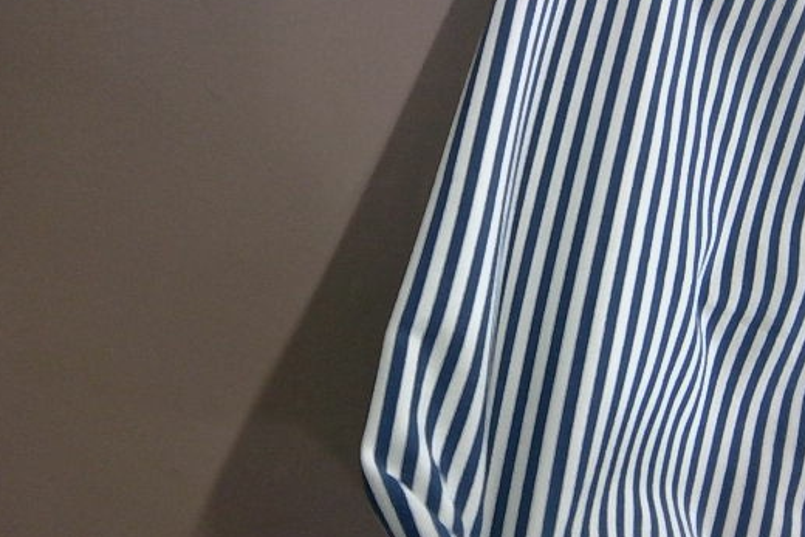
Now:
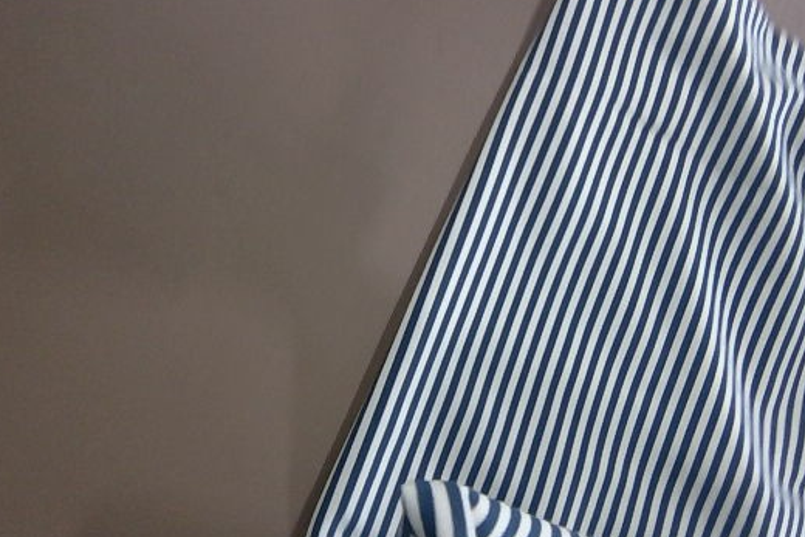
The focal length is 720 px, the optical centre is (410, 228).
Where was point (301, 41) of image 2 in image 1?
out of view
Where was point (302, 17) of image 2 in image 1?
out of view
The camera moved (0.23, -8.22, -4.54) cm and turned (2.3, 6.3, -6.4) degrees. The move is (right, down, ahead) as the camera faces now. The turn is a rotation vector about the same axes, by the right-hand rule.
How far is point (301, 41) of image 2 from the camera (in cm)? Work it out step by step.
In image 1: out of view, so can't triangulate
Depth by eye ≈ 27.6 cm
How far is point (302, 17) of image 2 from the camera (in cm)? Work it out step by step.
In image 1: out of view, so can't triangulate
Depth by eye ≈ 27.7 cm
